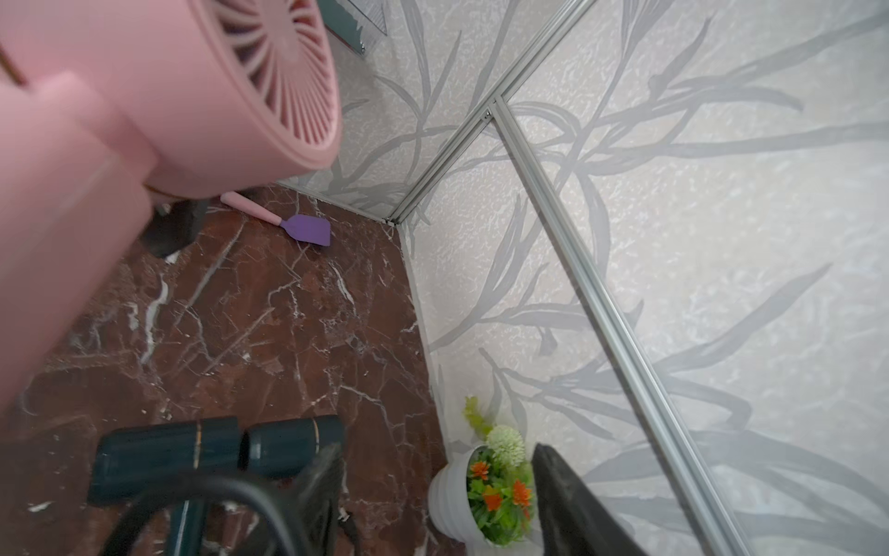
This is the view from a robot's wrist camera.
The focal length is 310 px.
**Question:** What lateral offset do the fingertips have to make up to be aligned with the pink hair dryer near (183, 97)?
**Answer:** Left by 1.9 in.

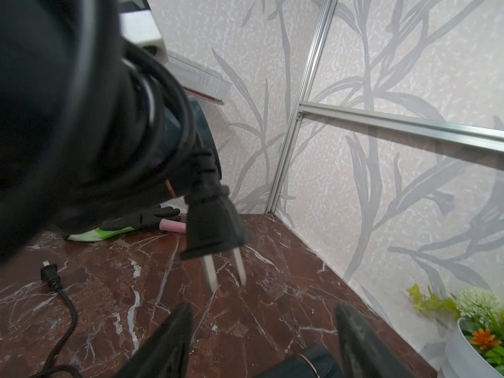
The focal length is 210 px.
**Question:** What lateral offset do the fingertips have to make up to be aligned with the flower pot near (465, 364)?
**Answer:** Right by 11.2 in.

